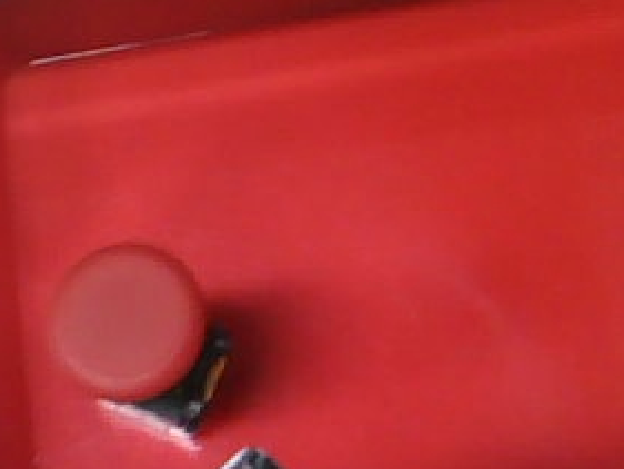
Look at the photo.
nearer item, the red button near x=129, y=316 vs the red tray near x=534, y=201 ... red button
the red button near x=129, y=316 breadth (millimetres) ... 36
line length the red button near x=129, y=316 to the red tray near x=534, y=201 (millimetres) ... 148
